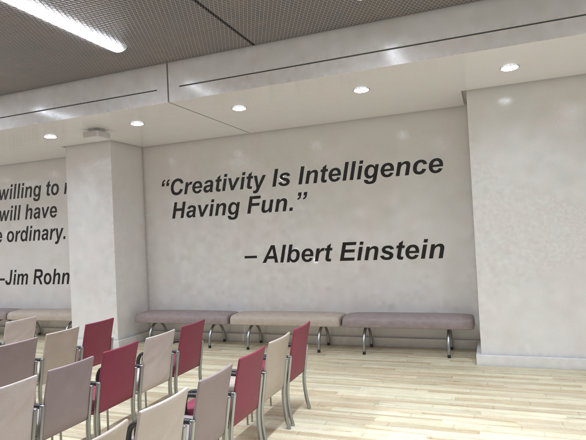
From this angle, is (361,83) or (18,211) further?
(18,211)

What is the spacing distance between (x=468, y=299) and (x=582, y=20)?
157 inches

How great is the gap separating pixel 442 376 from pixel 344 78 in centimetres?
367

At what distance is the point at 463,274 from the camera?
7352 millimetres

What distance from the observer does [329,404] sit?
5.25 m

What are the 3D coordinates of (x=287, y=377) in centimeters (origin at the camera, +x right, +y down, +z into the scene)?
(-5, 146, 472)

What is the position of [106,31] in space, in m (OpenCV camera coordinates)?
(-1.97, -1.99, 5.36)

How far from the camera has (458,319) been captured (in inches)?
270

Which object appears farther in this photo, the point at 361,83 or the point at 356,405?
the point at 361,83

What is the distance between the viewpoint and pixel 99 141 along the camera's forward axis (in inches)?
339

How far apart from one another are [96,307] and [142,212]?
1.85 meters

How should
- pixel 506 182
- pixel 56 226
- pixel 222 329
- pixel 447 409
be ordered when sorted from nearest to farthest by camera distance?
pixel 447 409 < pixel 506 182 < pixel 222 329 < pixel 56 226

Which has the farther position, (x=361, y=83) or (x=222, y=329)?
(x=222, y=329)

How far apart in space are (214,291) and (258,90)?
13.3 ft

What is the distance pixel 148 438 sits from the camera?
2742mm

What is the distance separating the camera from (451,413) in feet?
15.9

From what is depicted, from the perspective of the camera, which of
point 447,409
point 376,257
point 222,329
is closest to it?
point 447,409

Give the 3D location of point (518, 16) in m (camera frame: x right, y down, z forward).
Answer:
(2.19, -1.98, 4.92)

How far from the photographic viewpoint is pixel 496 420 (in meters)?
4.59

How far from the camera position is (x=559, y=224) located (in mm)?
6150

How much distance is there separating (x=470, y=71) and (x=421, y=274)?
10.2 ft

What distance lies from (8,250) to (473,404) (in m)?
9.64

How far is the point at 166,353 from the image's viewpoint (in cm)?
496
